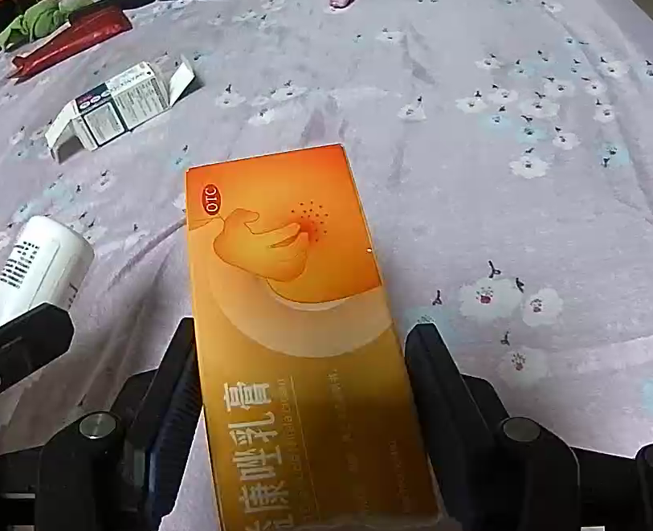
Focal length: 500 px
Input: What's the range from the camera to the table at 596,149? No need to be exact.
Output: 25 cm.
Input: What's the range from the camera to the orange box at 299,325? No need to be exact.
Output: 11 cm.
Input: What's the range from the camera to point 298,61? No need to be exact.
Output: 38 cm.
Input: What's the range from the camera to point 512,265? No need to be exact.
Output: 21 cm.
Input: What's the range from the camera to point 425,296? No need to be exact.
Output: 21 cm.
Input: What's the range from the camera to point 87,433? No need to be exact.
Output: 7 cm.
